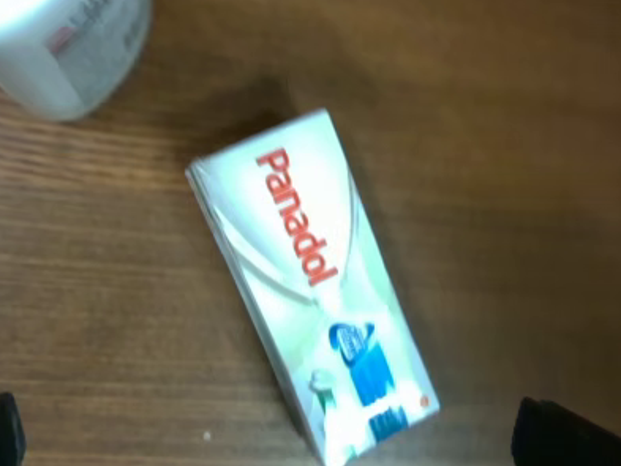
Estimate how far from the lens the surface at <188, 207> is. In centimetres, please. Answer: 19 centimetres
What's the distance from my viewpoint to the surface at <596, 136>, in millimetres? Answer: 249 millimetres
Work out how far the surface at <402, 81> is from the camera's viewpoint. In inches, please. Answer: 8 inches
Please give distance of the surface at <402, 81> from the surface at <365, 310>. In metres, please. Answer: 0.10 metres
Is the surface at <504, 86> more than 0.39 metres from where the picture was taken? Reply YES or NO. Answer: NO
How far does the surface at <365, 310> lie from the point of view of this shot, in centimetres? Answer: 18 centimetres
